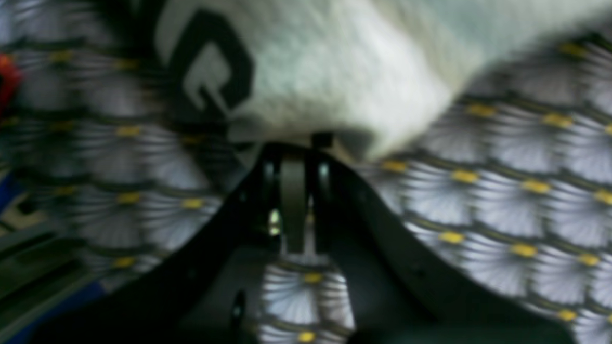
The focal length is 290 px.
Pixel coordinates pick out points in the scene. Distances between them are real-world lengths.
The direct distance between the point at x=156, y=306 and the point at x=438, y=133 works out to 4.2 inches.
The real-world distance between the point at x=37, y=129 and the point at x=108, y=220 is approximately 1.9 inches.
Of the point at x=482, y=231 and the point at x=156, y=306, the one farther from the camera is the point at x=482, y=231.
The depth of the point at x=44, y=58 is 4.6 inches.
The distance from the camera to the point at x=37, y=129 is 4.8 inches.
The estimated depth of the point at x=438, y=133 from the camera is 4.3 inches.
